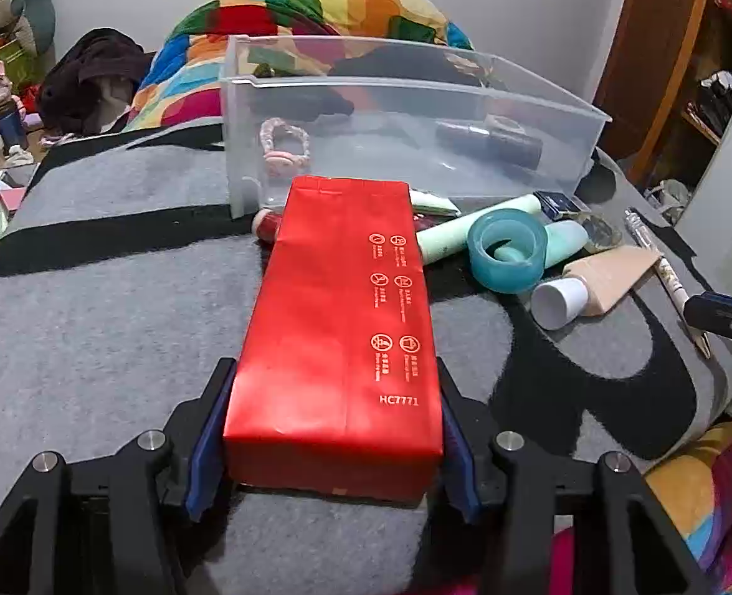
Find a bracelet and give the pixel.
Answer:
(283,146)

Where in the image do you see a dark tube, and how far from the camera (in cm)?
(488, 140), 20.3 cm

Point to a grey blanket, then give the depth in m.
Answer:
[84,339], 0.123 m

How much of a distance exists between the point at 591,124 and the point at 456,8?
1.84 meters

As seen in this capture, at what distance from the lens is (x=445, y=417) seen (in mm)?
92

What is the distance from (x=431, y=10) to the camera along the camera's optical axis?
808 millimetres

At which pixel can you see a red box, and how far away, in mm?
(343,316), 111 mm

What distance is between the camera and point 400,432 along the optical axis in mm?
88

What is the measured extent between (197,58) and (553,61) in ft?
7.01

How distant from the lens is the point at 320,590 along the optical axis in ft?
0.27

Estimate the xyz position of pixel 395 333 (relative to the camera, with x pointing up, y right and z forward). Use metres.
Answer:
(-0.010, 0.009, 0.109)

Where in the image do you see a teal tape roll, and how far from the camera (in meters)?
(509,250), 0.179 meters

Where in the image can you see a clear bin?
(393, 135)

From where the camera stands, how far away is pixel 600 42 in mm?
1685

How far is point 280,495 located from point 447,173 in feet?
0.62

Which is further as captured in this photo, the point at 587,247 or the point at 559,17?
the point at 559,17

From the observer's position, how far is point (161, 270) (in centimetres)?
15.7

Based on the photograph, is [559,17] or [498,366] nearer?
[498,366]

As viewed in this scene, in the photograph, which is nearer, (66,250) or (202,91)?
(66,250)

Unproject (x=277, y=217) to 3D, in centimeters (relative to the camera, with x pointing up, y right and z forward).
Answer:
(3.7, -4.1, 17.2)

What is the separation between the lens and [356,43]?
0.27 metres

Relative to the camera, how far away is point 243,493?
0.10 m
